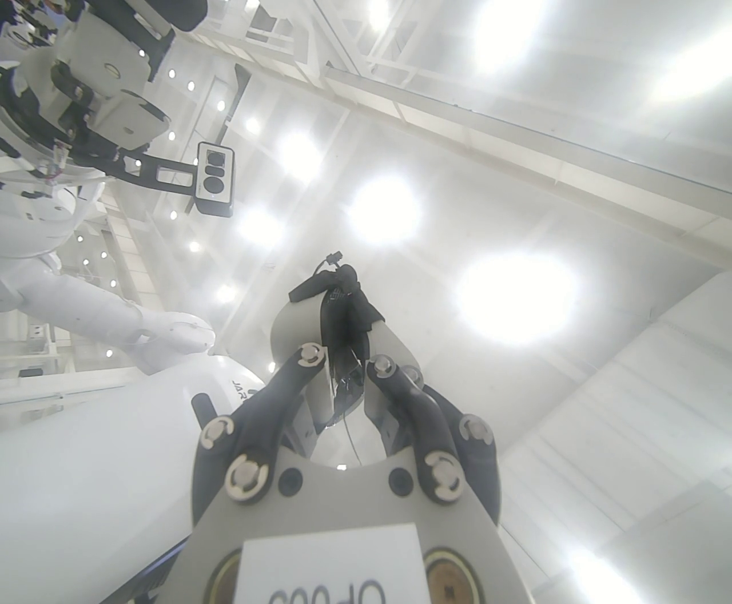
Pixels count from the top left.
The scene depth at the spot at (505, 330) is 13 feet.
distance from the spot at (460, 384) to the spot at (505, 330) is roughly 4 feet
Measured from the camera, the spot at (164, 464) is 1 foot away.
Between the spot at (223, 268) and the spot at (77, 575), the one that lies farther from the camera is the spot at (223, 268).
